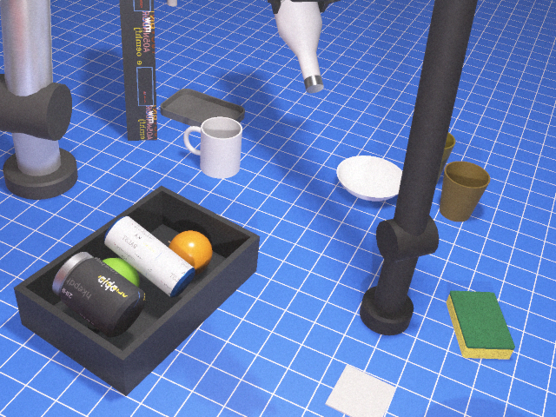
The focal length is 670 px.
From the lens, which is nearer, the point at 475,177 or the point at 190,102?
the point at 475,177

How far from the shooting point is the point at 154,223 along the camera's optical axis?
1121mm

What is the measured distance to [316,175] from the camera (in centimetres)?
129.9

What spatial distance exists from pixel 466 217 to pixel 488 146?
28.6 cm

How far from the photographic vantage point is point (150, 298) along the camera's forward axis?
3.313 feet

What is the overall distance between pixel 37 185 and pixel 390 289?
2.045ft

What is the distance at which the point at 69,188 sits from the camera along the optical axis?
118.9 cm

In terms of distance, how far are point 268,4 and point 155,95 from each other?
78.0 cm

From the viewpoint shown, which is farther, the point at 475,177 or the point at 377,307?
the point at 475,177

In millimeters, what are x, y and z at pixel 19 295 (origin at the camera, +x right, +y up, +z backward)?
(-351, -119, -908)

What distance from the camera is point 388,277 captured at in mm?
950

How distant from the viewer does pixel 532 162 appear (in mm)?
1406

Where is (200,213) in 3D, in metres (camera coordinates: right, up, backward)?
(-0.125, -0.008, -1.072)

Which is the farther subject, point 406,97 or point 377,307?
point 406,97

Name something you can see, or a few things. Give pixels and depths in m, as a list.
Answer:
- tray (199,108): 1.448 m
- bottle (302,37): 1.094 m
- cup (460,196): 1.182 m
- mug (218,150): 1.224 m

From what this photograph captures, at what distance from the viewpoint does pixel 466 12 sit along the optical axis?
72.6 centimetres

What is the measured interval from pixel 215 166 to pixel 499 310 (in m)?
0.560

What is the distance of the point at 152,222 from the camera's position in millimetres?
1115
